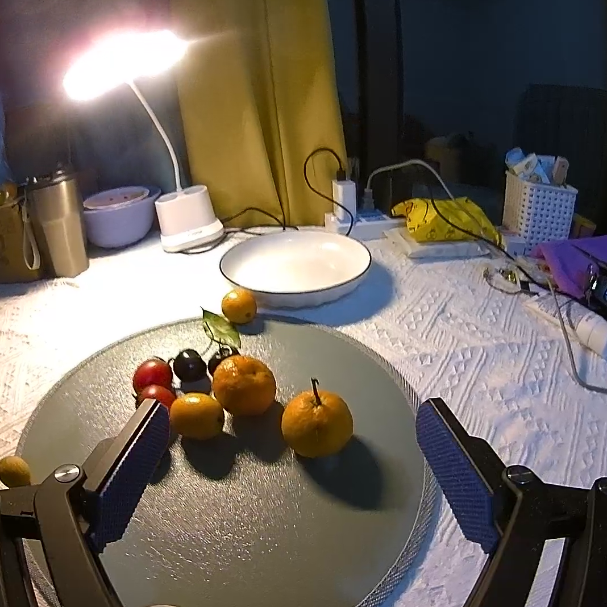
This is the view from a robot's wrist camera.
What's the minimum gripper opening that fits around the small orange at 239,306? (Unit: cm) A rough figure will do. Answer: ~3cm
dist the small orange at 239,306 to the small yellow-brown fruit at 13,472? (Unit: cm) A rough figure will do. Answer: ~24cm
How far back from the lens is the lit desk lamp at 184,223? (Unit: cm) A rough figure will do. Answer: ~54cm
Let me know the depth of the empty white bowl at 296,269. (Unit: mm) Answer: ~433mm
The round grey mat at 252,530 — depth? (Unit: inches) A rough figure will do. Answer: ~7in
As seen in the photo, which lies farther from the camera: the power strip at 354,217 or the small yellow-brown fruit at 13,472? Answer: The power strip
